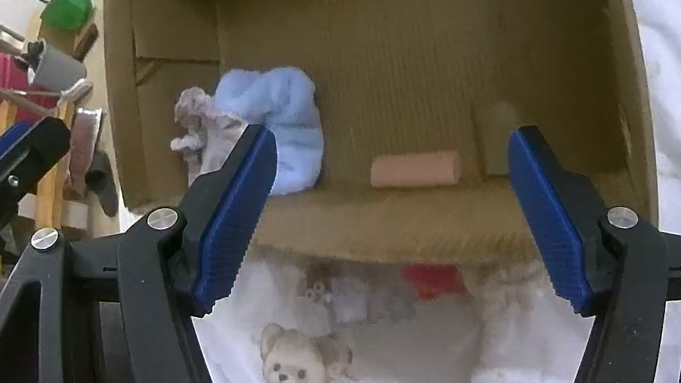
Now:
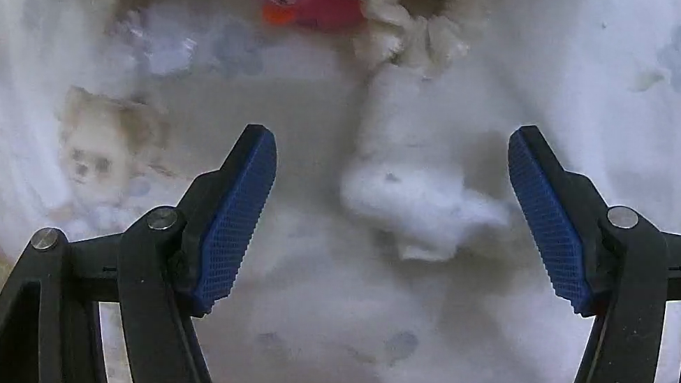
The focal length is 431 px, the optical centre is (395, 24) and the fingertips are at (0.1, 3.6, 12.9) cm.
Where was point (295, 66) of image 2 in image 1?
[438, 318]
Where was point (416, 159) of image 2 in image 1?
[513, 362]
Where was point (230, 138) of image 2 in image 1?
[397, 359]
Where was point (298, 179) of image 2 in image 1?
[444, 378]
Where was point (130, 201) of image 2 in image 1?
out of view
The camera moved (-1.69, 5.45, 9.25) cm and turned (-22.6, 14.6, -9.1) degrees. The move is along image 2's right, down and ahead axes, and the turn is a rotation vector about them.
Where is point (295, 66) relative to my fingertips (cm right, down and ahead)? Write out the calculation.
Match in image 1: (438, 318)
Lens distortion: too large to triangulate
Estimated depth ≈ 14.7 cm
Right of the camera = (x - centre x) * depth / focal length = (295 - 395) * 14.7 / 431 = -3.4 cm
Down from the camera = (y - centre y) * depth / focal length = (66 - 24) * 14.7 / 431 = 1.4 cm
From the fingertips = (right, down, depth) - fingertips = (-3.4, 1.4, 14.7) - (0.1, 3.6, 12.9) = (-3.5, -2.2, 1.8) cm
Between the fingers? no
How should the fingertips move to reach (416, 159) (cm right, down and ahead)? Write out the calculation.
Match in image 1: (513, 362)
Lens distortion: too large to triangulate
Estimated depth ≈ 11.6 cm
Right of the camera ≈ 0.6 cm
Down from the camera ≈ 3.8 cm
From the fingertips = (right, down, depth) - fingertips = (0.6, 3.8, 11.6) - (0.1, 3.6, 12.9) = (0.5, 0.2, -1.3) cm
Between the fingers? yes
